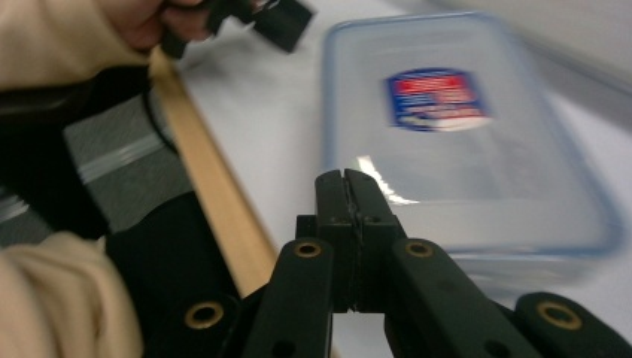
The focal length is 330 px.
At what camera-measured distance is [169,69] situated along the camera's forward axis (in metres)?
0.376

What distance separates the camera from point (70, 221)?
426mm

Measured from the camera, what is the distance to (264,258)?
0.227 metres

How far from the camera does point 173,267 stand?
1.036 feet

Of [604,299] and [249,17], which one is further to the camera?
[249,17]

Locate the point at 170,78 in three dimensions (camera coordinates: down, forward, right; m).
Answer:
(-0.114, 0.366, -0.164)

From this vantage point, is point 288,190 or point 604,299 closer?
point 604,299

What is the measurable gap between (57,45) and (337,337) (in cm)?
33.4

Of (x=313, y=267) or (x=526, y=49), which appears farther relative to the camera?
(x=526, y=49)

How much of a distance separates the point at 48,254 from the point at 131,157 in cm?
100.3

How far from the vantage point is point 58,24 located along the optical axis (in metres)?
0.274

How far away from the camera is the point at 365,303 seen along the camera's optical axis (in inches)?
3.11

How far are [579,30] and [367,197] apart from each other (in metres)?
0.345

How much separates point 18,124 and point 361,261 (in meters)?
0.388

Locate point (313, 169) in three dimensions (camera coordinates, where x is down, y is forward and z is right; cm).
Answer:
(-0.7, 25.4, -0.1)

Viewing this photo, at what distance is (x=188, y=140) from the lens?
307 mm

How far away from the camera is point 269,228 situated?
22.6cm

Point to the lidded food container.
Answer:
(462,127)
